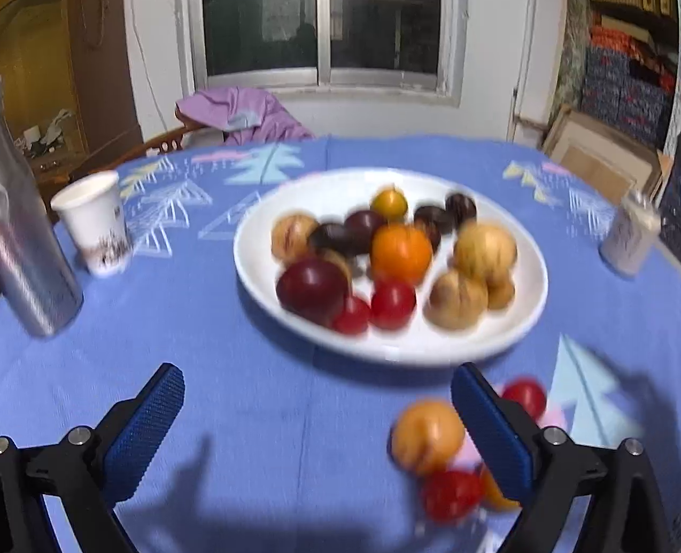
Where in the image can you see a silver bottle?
[9,212]

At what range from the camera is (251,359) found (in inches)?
8.09

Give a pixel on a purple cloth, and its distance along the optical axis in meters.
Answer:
(242, 114), 0.932 meters

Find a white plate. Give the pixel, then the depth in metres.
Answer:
(509,335), 0.178 metres

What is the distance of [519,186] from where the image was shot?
0.440m

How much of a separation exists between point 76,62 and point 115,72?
10.88 inches

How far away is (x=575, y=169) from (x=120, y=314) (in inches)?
61.82

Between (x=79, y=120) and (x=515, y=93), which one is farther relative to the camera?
(x=515, y=93)

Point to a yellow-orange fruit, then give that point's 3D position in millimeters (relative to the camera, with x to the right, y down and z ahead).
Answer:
(426, 437), at (43, 78, 143)

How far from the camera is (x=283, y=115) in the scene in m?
0.953

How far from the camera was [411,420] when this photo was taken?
0.152 meters

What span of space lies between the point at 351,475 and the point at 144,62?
1.498 meters

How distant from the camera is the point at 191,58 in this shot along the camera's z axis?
1.073 metres

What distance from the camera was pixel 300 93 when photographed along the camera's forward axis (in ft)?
3.932

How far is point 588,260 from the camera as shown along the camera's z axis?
31.2 centimetres

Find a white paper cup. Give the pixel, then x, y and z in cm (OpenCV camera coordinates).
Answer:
(95, 223), at (-21.5, -4.7, 22.9)

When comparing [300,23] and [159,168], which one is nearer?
[159,168]

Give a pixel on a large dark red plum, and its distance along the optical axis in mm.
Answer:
(311, 287), 175 mm

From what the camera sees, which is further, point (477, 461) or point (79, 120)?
point (79, 120)

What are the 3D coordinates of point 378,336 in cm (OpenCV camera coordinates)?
(2.5, 4.0, 21.4)

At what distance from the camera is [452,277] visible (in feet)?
0.703

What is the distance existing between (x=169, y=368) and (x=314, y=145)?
1.551 feet

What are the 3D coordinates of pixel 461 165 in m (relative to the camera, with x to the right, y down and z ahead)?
(0.195, -0.175, 0.479)
